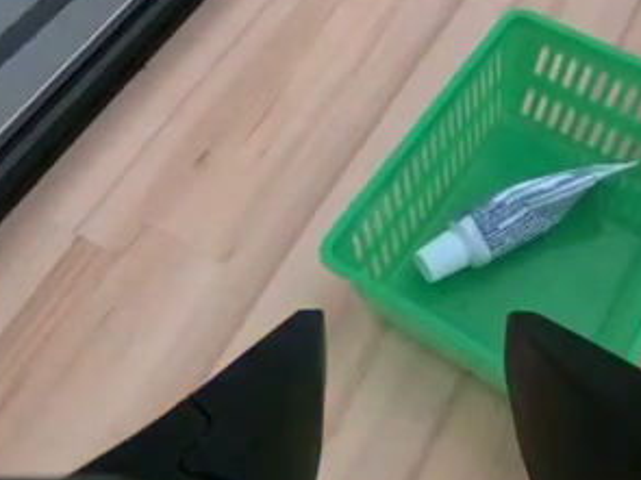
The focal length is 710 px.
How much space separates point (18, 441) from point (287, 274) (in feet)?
0.418

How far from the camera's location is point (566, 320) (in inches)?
11.39

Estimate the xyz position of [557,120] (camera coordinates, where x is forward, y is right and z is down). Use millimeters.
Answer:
(323, 111, -56)

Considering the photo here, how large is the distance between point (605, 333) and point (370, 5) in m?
0.224

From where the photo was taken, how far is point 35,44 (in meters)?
1.632

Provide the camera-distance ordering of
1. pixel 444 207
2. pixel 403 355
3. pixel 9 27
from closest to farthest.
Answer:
1. pixel 403 355
2. pixel 444 207
3. pixel 9 27

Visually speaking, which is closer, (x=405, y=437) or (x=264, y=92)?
(x=405, y=437)

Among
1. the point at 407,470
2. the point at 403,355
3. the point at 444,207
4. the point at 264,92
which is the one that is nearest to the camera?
the point at 407,470

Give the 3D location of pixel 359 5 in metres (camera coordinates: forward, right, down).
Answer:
(0.395, 0.022, -0.133)

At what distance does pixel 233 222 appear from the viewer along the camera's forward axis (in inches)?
13.00

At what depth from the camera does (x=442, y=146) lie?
0.964 feet

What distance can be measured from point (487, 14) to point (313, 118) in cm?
11.8

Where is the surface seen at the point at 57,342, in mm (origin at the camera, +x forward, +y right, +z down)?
(307, -112, 44)

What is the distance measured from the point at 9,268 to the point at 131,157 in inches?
3.02

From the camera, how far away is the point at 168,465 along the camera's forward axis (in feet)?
0.206

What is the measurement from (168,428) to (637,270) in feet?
0.873

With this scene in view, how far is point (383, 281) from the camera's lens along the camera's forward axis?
0.984 feet

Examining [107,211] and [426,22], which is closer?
[107,211]

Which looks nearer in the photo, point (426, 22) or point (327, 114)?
point (327, 114)

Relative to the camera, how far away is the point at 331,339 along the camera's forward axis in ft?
0.976

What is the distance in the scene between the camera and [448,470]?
0.877 feet

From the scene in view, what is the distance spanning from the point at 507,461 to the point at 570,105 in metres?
0.159

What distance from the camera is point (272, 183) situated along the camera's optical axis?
339mm
